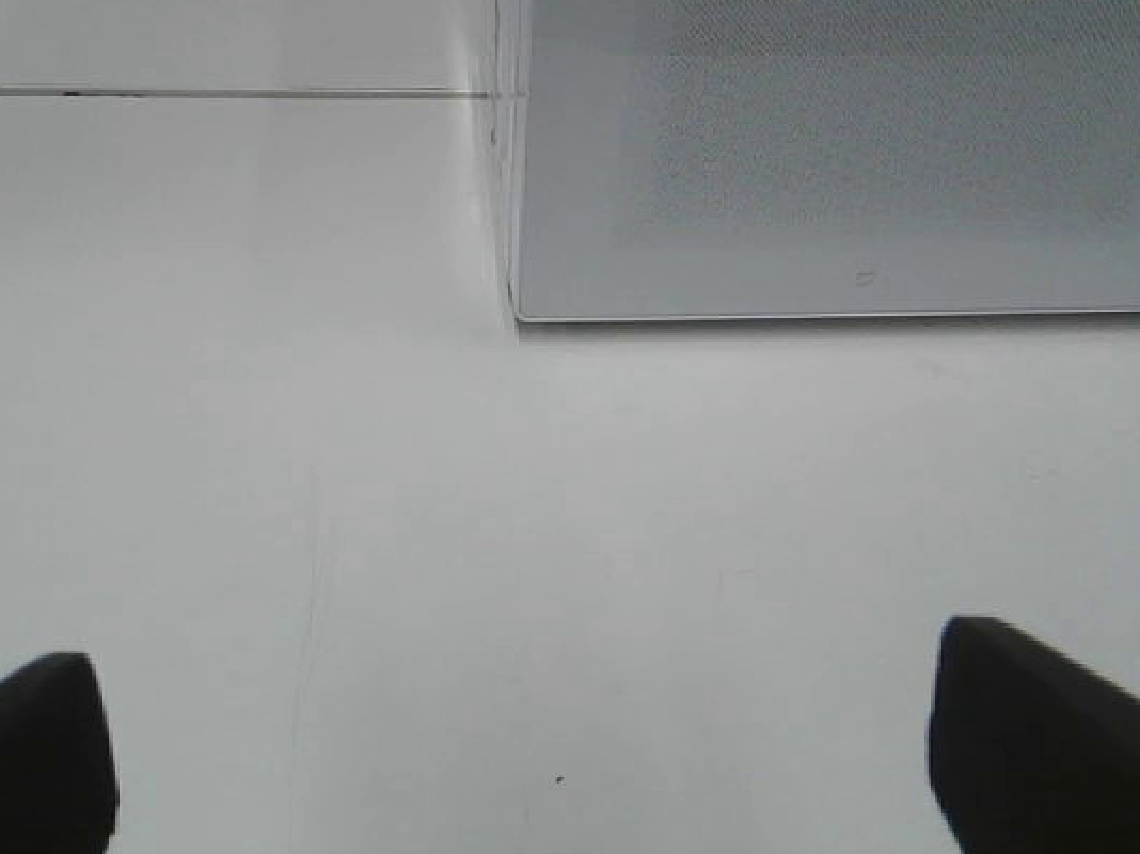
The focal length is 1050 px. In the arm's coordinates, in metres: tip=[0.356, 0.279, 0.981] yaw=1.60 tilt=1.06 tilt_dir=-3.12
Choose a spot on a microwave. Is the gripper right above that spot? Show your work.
Microwave: at (852, 159)
Spot straight below the gripper: below the picture
Gap right in the picture ≈ 0.151 m
Gap up in the picture ≈ 0.349 m
Picture right, in the arm's axes = (cos(yaw), sin(yaw)) = (cos(1.60), sin(1.60)) = (-0.029, 1.000)
Picture up, in the arm's axes = (-sin(yaw), cos(yaw)) = (-1.000, -0.029)
Move = gap right * picture right + gap up * picture up = 0.151 * (-0.029, 1.000) + 0.349 * (-1.000, -0.029) = (-0.353, 0.141) m
New position = tip + move = (0.356, 0.279) + (-0.353, 0.141) = (0.003, 0.420) m
Length of the move = sqrt((-0.353)^2 + 0.141^2) = 0.380 m
Lined up (within 0.02 m)? 0.380 >= 0.02, so no
